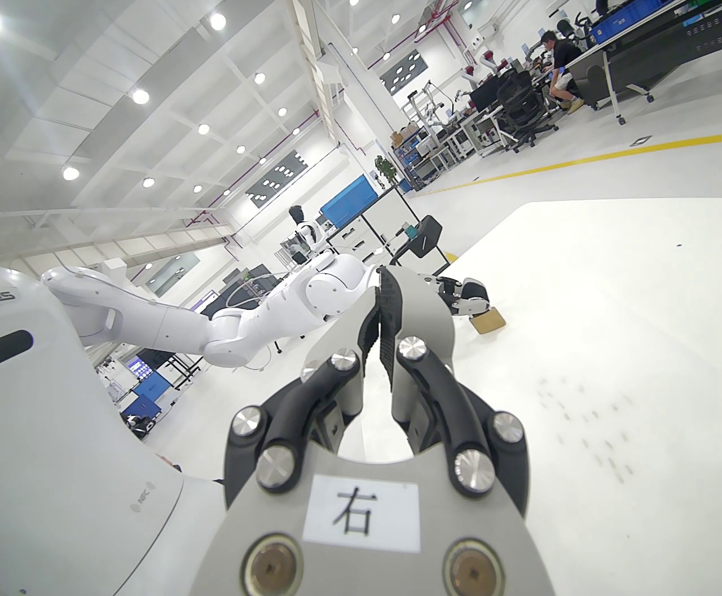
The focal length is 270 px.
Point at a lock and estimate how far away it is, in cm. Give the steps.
Position in the image: (489, 321)
Edge pixels: (474, 327), (501, 315)
Size in pixels = √((501 - 474)² + (327 - 315)²) = 30 px
Actual size ≈ 4.2 cm
Depth = focal length · actual size / size in pixels = 270 · 4.2 / 30 = 37.8 cm
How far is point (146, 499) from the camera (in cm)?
29.3
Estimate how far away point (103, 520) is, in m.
0.25
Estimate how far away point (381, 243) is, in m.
1.78
